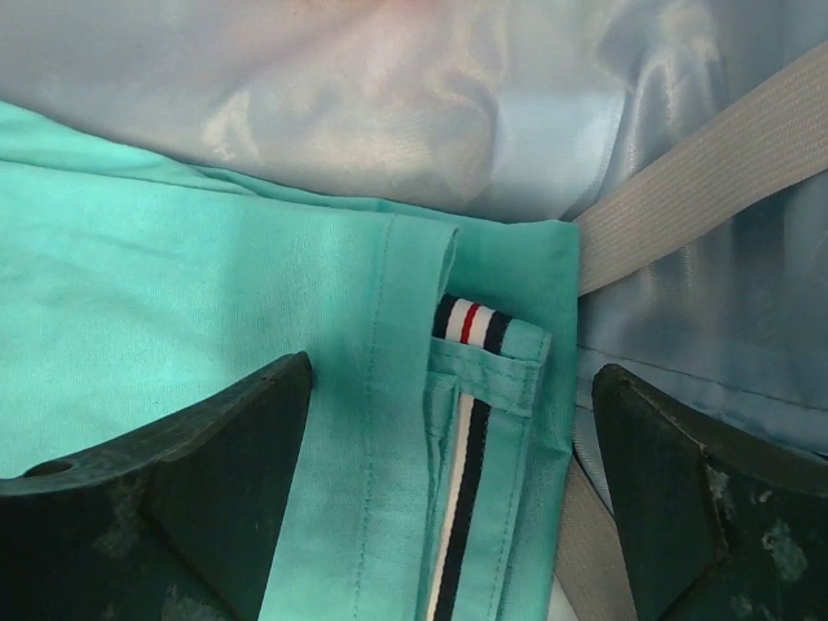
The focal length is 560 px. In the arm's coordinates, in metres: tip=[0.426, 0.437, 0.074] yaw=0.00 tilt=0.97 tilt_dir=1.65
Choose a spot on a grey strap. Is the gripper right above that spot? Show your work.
Grey strap: at (820, 110)
Where the gripper would land: (448, 375)
Offset right in the image ≈ 0.076 m
Offset up in the image ≈ 0.052 m
Image right, in the arm's axes = (cos(yaw), sin(yaw)) = (cos(0.00), sin(0.00)) = (1.000, 0.000)
Image up, in the arm's axes = (-sin(yaw), cos(yaw)) = (0.000, 1.000)
Move = offset right · image right + offset up · image up = 0.076 · (1.000, 0.000) + 0.052 · (0.000, 1.000) = (0.076, 0.052) m
New position = tip + move = (0.426, 0.437) + (0.076, 0.052) = (0.502, 0.489) m
Distance to move = √(0.076² + 0.052²) = 0.092 m
Lined up (within 0.02 m)? 0.092 ≥ 0.02, so no
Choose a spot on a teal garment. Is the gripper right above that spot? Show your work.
Teal garment: at (123, 274)
Where the gripper would land: (448, 375)
Offset right in the image ≈ -0.089 m
Offset up in the image ≈ 0.027 m
Image right, in the arm's axes = (cos(yaw), sin(yaw)) = (cos(0.00), sin(0.00)) = (1.000, 0.000)
Image up, in the arm's axes = (-sin(yaw), cos(yaw)) = (0.000, 1.000)
Move = offset right · image right + offset up · image up = -0.089 · (1.000, 0.000) + 0.027 · (0.000, 1.000) = (-0.089, 0.027) m
New position = tip + move = (0.426, 0.437) + (-0.089, 0.027) = (0.337, 0.464) m
Distance to move = √((-0.089)² + 0.027²) = 0.093 m
Lined up (within 0.02 m)? 0.093 ≥ 0.02, so no
